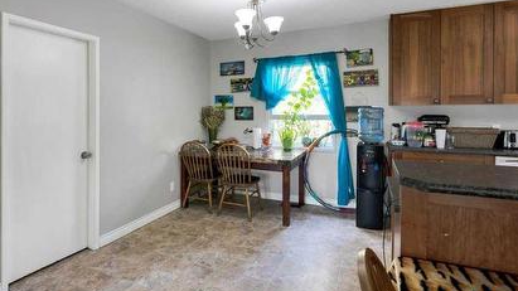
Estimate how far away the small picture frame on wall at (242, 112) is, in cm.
448.6
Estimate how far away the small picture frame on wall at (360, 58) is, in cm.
377.5
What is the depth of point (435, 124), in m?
3.320
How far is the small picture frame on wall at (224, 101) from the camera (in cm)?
459.4
